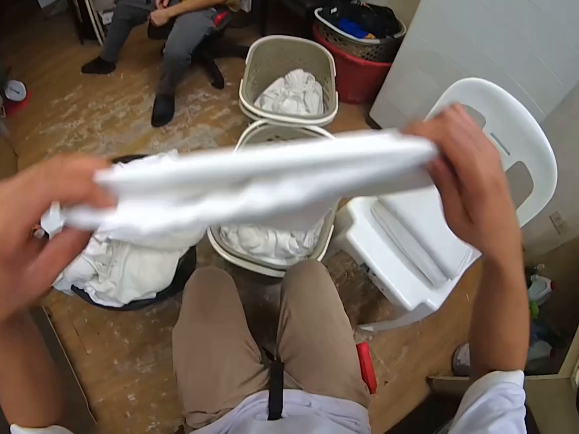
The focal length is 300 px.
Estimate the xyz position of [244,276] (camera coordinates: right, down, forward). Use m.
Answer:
(-0.163, 0.219, 1.083)

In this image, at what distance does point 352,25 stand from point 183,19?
707 millimetres

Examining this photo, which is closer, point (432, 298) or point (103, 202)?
point (103, 202)

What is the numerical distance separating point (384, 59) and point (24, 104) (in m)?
2.112

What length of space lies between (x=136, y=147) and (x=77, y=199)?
126.9 centimetres

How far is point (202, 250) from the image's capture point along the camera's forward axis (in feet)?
3.480

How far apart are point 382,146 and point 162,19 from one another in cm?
128.3

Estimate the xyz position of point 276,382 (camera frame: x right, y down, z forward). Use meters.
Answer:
(-0.016, 0.294, 0.476)

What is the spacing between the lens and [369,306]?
42.46 inches

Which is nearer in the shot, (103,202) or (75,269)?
(103,202)

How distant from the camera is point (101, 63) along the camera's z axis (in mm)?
1377

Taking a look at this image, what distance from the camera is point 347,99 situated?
1.502 meters

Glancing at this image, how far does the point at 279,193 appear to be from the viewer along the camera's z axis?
0.171 meters

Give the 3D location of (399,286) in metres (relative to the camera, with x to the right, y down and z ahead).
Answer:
(0.290, 0.178, 0.734)

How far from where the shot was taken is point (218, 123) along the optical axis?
4.299 ft

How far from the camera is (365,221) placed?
0.770 m

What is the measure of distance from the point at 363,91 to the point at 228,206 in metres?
1.453

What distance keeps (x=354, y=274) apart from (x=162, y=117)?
1.087 meters

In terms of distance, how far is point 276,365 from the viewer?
1.682 ft

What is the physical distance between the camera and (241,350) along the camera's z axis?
1.681 ft
